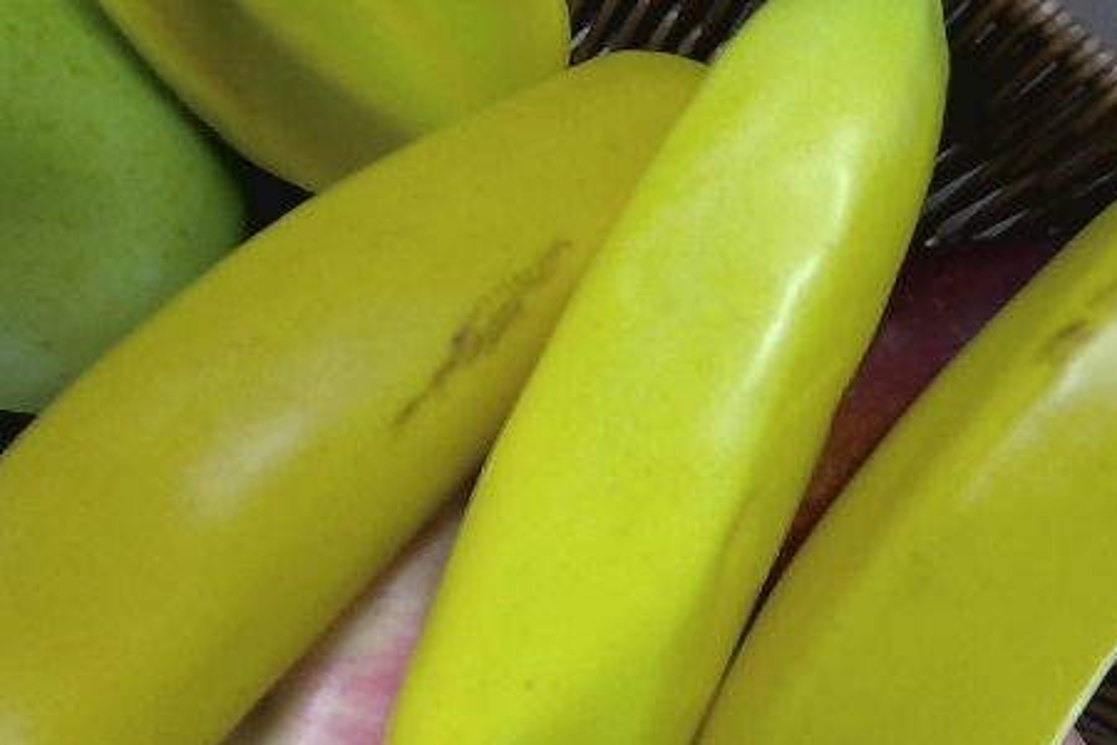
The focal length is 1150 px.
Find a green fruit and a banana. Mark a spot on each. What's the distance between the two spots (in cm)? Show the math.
Green fruit: at (78, 199), depth ≈ 17.2 cm
Banana: at (641, 485), depth ≈ 13.3 cm
Offset in the image plane ≈ 9.7 cm
Depth offset = 17.2 - 13.3 = 3.9 cm
Straight-line distance = √(offset in the image plane² + depth offset²) = √(9.7² + 3.9²) = 10.5 cm
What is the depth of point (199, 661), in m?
0.137
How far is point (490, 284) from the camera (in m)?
0.145
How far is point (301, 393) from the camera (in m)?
0.136
